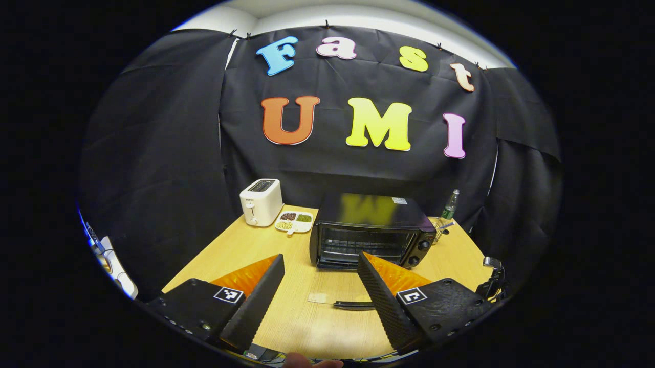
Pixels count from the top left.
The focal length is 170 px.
**Question:** The white toaster seen at (260, 202) and the small divided dish seen at (293, 221): distance? (in millimetres) Answer in JSON.
**Answer:** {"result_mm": 171}

**Question:** Which one is closer to the lens, the oven seen at (371, 230) or the small divided dish seen at (293, 221), in this image? Answer in JSON.
**Answer:** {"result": "oven"}

**Question:** Camera distance of the white toaster seen at (260, 202)? (in millimetres) Answer in JSON.
**Answer:** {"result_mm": 548}

**Question:** depth of the surface at (264, 290)
(in millimetres) Answer in JSON.
**Answer:** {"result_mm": 86}

